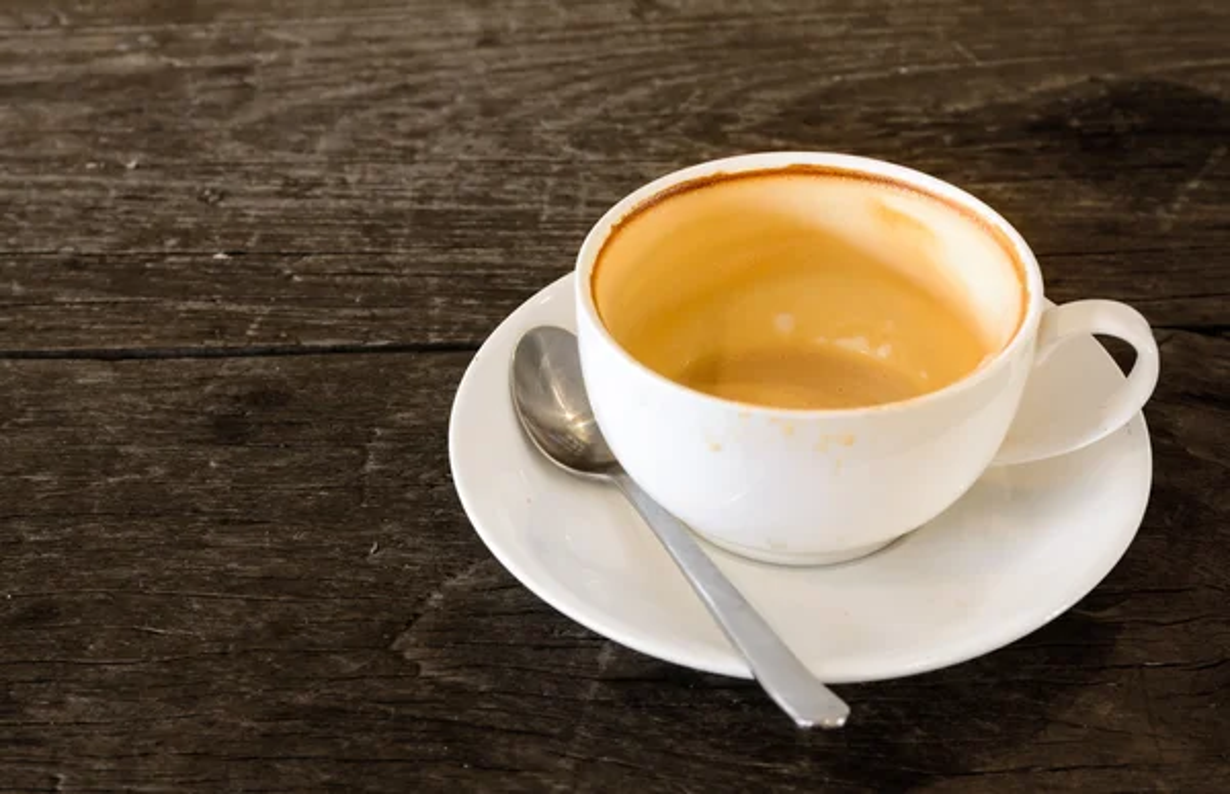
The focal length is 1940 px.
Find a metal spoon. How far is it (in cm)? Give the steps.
Pixel: (591, 458)
Edge pixels: (517, 347), (829, 725)
Size in the image = √((829 - 517)² + (725 - 347)²) = 490 px
Real size ≈ 10.7 cm
Distance from the camera = focal length · real size / size in the image = 1940 · 10.7 / 490 = 42.4 cm
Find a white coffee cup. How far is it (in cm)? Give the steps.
Pixel: (839, 448)
Edge pixels: (605, 435), (1155, 362)
Size in the image = √((1155 - 605)² + (435 - 362)²) = 555 px
Real size ≈ 10.8 cm
Distance from the camera = focal length · real size / size in the image = 1940 · 10.8 / 555 = 37.8 cm
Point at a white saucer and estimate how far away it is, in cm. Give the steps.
Pixel: (812, 610)
Edge pixels: (468, 511), (1120, 554)
Size in the image = √((1120 - 468)² + (554 - 511)²) = 653 px
Real size ≈ 13.3 cm
Distance from the camera = focal length · real size / size in the image = 1940 · 13.3 / 653 = 39.5 cm
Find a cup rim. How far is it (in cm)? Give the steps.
Pixel: (831, 165)
Edge pixels: (581, 247), (1040, 284)
Size in the image = √((1040 - 581)² + (284 - 247)²) = 460 px
Real size ≈ 9.9 cm
Distance from the camera = focal length · real size / size in the image = 1940 · 9.9 / 460 = 41.8 cm
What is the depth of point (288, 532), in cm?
42.9
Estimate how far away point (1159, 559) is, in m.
0.413
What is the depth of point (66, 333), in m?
0.499
